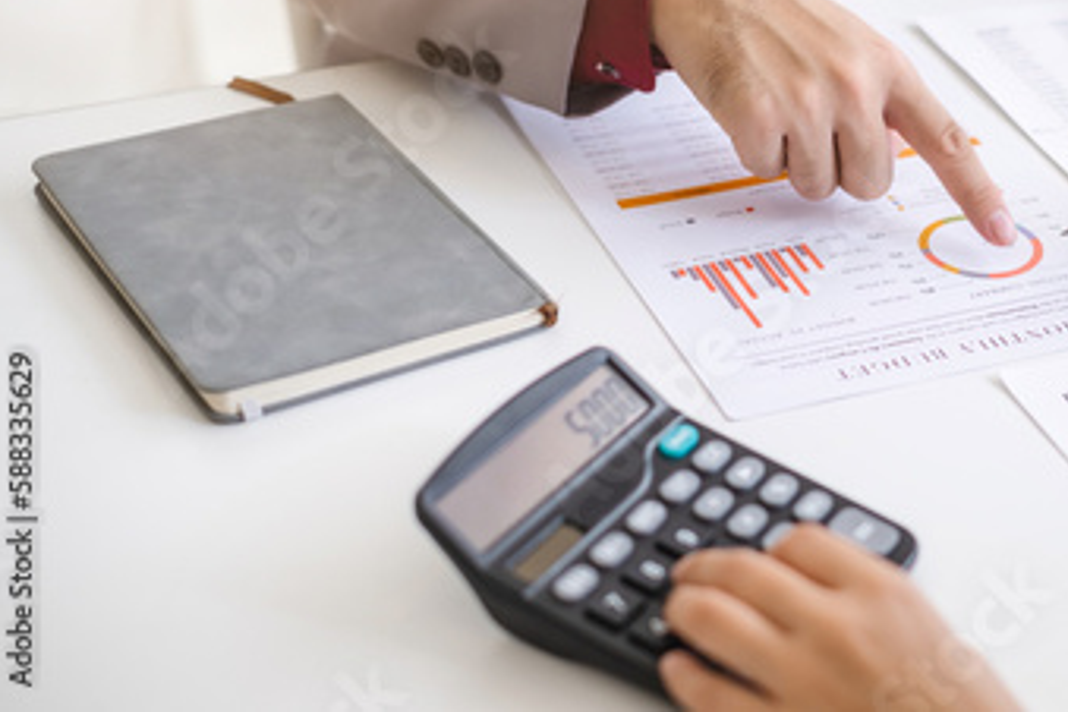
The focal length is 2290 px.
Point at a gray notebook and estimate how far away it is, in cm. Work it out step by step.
Position in the image: (288, 253)
Opposite edges: (42, 196), (552, 316)
Size in the image = √((552 − 42)² + (316 − 196)²) = 524 px
Physical size ≈ 19.9 cm
Distance from the camera = focal length × physical size ÷ size in the image = 2290 × 19.9 ÷ 524 = 87.0 cm
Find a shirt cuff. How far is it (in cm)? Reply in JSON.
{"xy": [628, 14], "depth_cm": 96.2}
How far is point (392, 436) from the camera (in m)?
0.81
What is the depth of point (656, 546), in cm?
74.3
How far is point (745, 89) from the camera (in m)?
0.93
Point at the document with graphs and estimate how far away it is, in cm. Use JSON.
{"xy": [839, 259], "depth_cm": 90.6}
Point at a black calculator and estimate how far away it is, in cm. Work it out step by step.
Position in the image: (612, 511)
Opposite edges: (417, 511), (896, 524)
Size in the image = √((896 − 417)² + (524 − 511)²) = 479 px
Physical size ≈ 15.7 cm
Distance from the camera = focal length × physical size ÷ size in the image = 2290 × 15.7 ÷ 479 = 75.1 cm
